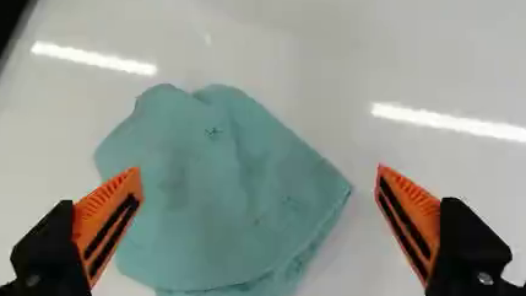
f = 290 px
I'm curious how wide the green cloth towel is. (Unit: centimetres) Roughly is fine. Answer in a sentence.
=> That'd be about 22cm.
